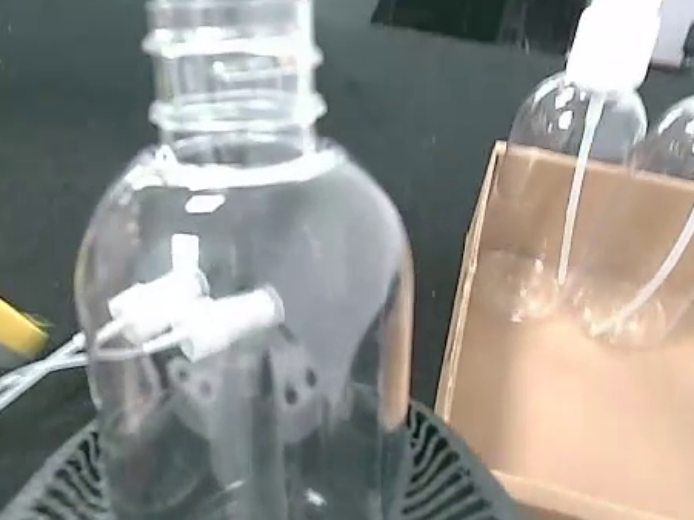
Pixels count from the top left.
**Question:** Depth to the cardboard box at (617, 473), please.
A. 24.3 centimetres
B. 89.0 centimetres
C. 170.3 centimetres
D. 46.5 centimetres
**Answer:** A.

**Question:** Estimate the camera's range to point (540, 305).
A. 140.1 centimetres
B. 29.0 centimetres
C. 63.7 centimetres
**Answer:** B.

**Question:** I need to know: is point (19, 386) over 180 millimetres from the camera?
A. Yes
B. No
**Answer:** A.

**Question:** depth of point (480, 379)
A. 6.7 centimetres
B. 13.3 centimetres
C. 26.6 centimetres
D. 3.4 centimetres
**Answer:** C.

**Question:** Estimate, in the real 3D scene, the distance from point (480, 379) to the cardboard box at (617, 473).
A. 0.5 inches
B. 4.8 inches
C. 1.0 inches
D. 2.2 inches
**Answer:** D.

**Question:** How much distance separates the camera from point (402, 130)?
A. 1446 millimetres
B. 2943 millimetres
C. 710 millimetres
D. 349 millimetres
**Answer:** D.

